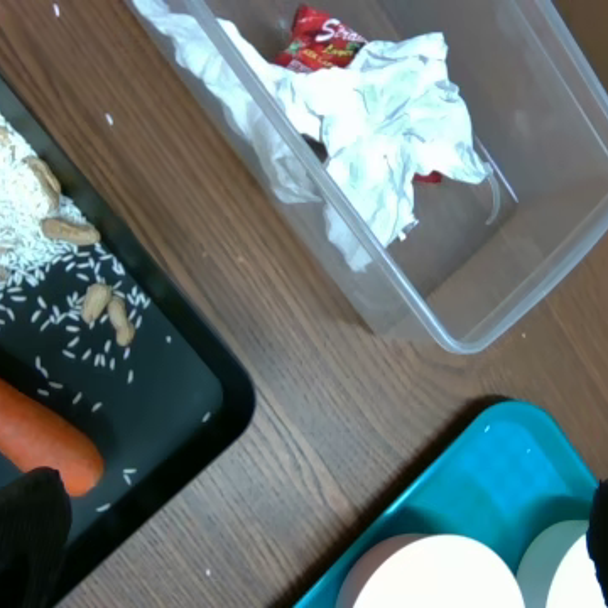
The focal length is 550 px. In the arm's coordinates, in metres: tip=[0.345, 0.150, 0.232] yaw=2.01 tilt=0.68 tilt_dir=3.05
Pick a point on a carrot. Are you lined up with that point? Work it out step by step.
Carrot: at (27, 431)
Spot straight below the gripper: (173, 408)
Error right in the image ~ -0.070 m
Error up in the image ~ -0.009 m
Image right, in the arm's axes = (cos(yaw), sin(yaw)) = (cos(2.01), sin(2.01)) = (-0.425, 0.905)
Image up, in the arm's axes = (-sin(yaw), cos(yaw)) = (-0.905, -0.425)
Move = error right * image right + error up * image up = -0.070 * (-0.425, 0.905) + (-0.009) * (-0.905, -0.425) = (0.038, -0.060) m
Goal = tip + move = (0.345, 0.150) + (0.038, -0.060) = (0.383, 0.090) m
Distance to move = sqrt(0.038**2 + (-0.060)**2) = 0.071 m
Lined up (within 0.02 m)? 0.071 >= 0.02, so no
